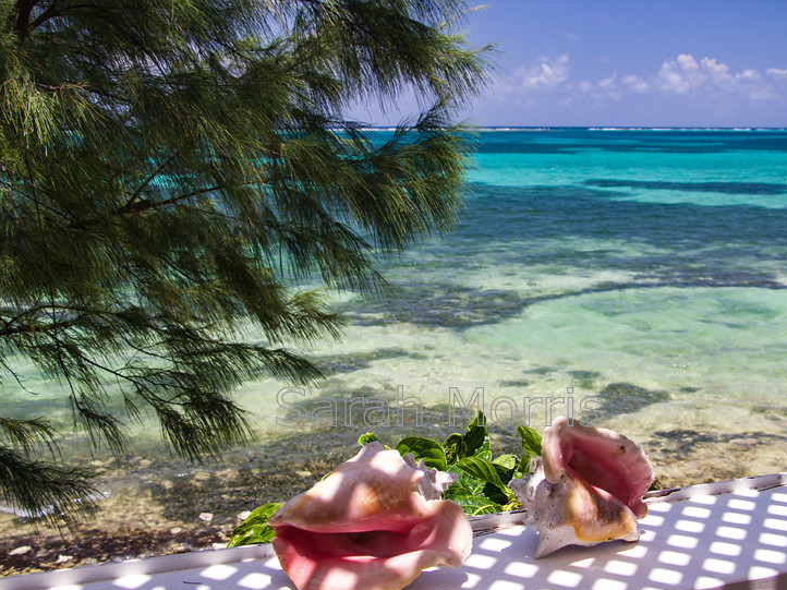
Which is farther from the spot the photo was taken from, the pink conch shell near (x=584, y=488) or the green leaf near (x=471, y=495)? Format: JSON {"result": "green leaf"}
Edge to edge, how wide is the pink conch shell near (x=584, y=488), in m? Format: JSON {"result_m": 0.15}
What's the minimum gripper opening that fits around the green leaf near (x=471, y=495), in m? Format: JSON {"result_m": 0.05}
